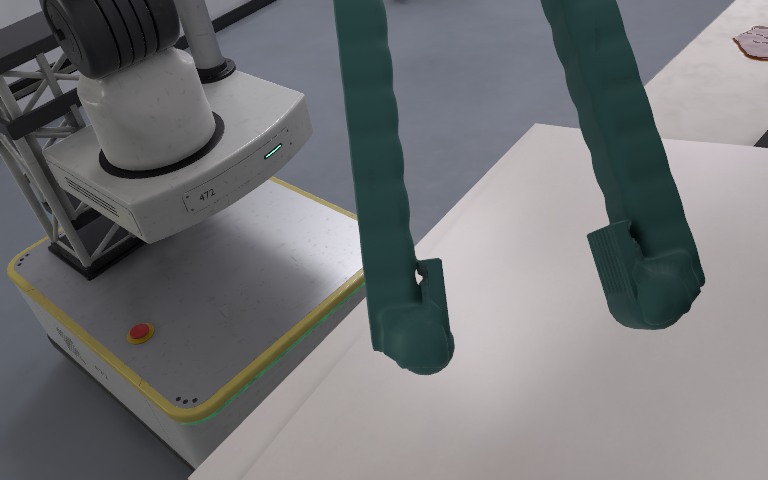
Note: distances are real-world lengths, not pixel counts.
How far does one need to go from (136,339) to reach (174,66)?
18.42 inches

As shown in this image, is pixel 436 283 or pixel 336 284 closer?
pixel 436 283

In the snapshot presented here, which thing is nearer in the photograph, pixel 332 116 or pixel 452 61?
pixel 332 116

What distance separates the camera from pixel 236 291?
1300mm

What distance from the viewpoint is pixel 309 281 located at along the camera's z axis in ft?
4.238

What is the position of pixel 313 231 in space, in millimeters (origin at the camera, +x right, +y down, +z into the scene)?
(-136, -16, 1398)

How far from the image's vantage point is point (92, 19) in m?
0.971

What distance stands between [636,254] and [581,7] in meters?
0.104

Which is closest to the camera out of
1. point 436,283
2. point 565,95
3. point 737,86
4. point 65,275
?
point 436,283

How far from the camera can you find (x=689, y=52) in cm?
78.0

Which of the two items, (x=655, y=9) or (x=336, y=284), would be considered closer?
(x=336, y=284)

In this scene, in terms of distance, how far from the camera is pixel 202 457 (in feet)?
3.870

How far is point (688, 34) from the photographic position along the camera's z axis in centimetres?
234.2

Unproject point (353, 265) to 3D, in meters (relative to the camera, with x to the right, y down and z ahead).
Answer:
(-0.055, 0.046, 1.307)

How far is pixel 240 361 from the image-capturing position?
117.1cm

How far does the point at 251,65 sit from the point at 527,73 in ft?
3.281

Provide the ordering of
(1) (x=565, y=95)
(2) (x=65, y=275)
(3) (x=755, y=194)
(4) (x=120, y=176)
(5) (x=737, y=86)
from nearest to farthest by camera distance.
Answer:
(3) (x=755, y=194)
(5) (x=737, y=86)
(4) (x=120, y=176)
(2) (x=65, y=275)
(1) (x=565, y=95)

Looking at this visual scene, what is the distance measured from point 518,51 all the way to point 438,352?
228.6 centimetres

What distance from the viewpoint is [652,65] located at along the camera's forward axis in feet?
7.310

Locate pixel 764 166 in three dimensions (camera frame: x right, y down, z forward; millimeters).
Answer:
(308, -59, 587)

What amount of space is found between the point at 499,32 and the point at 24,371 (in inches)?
72.20

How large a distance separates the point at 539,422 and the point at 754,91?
0.456m

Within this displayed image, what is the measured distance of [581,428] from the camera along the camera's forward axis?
428 millimetres
